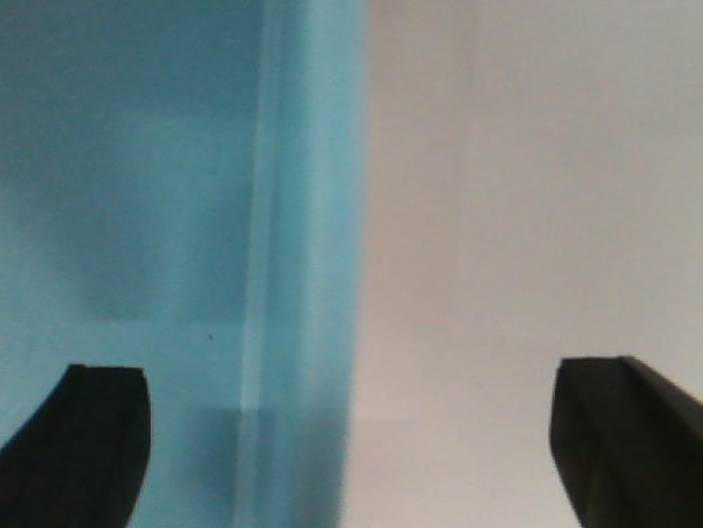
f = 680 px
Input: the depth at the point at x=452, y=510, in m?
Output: 0.181 m.
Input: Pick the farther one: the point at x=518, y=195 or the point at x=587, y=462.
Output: The point at x=518, y=195.
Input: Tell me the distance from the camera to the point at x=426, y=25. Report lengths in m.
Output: 0.161 m.
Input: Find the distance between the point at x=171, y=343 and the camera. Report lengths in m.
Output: 0.163 m.
